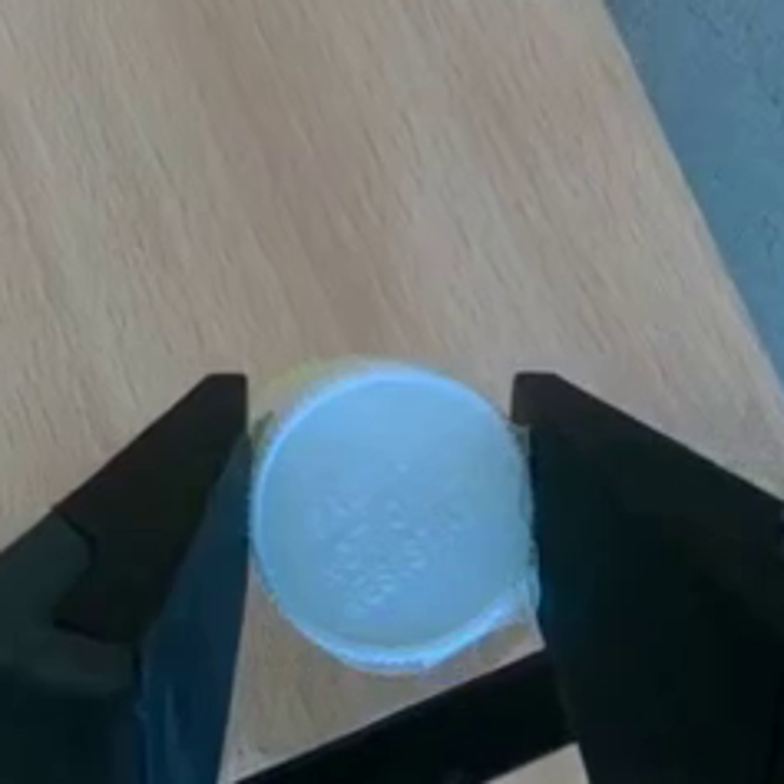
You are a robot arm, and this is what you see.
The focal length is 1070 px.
### For the white cap at pixel 392,471, is its width over 3.6 cm?
No.

